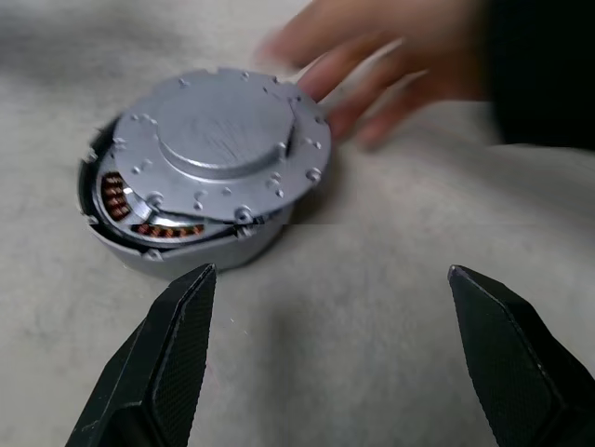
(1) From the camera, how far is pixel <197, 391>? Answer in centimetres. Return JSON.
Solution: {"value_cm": 8}
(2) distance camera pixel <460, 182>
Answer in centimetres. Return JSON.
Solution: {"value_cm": 18}
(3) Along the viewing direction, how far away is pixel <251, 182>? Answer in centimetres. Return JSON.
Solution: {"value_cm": 14}
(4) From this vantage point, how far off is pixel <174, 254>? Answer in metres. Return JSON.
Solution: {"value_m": 0.13}
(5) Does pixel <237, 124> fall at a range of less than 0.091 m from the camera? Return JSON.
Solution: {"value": false}
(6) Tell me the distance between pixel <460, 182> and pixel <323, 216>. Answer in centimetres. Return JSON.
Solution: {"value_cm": 7}
